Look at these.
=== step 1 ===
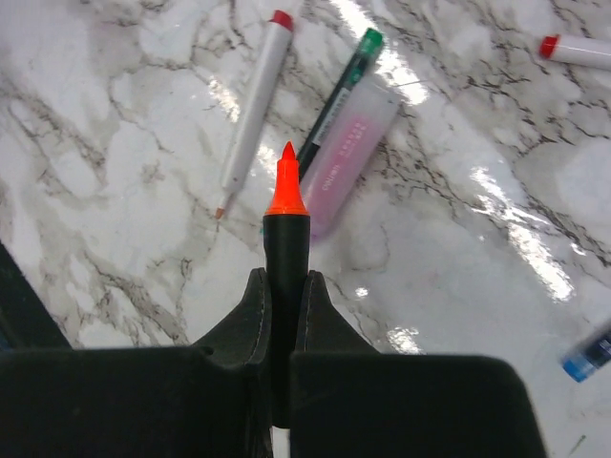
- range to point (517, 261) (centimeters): 17.9
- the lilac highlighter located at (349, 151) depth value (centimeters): 17.8
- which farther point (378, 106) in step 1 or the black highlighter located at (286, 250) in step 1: point (378, 106) in step 1
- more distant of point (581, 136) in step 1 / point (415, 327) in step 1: point (415, 327) in step 1
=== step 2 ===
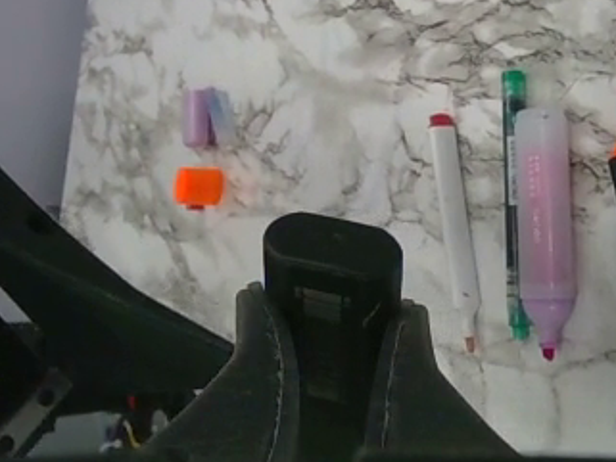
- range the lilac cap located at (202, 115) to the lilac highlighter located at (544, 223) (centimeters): 31.6
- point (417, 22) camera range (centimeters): 37.7
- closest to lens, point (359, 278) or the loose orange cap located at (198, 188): point (359, 278)
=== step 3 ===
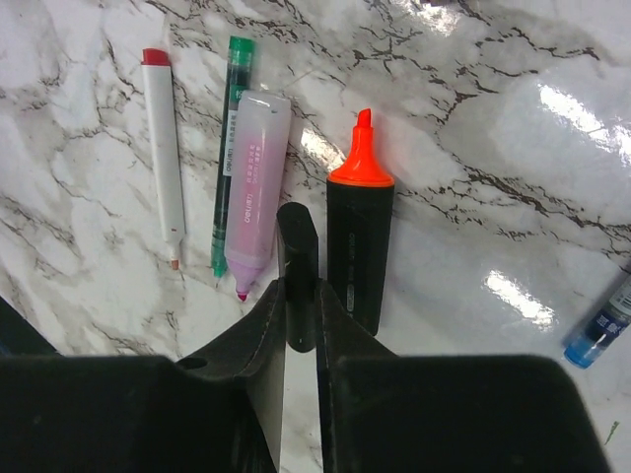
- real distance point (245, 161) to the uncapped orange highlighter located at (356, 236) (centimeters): 5.8
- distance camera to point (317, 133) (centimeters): 16.5
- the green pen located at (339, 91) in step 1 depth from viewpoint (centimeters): 18.0
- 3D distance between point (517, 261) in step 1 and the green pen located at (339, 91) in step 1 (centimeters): 11.9
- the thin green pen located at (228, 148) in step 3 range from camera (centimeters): 17.4
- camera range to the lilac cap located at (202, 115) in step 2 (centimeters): 54.9
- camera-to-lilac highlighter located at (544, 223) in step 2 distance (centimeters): 29.4
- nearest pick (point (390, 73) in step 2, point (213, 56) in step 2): point (390, 73) in step 2
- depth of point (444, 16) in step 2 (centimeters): 36.1
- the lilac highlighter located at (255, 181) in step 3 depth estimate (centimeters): 16.8
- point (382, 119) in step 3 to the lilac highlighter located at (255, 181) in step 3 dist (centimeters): 5.9
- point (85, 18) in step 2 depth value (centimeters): 82.9
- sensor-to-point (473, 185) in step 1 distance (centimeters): 17.9
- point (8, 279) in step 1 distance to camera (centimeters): 28.0
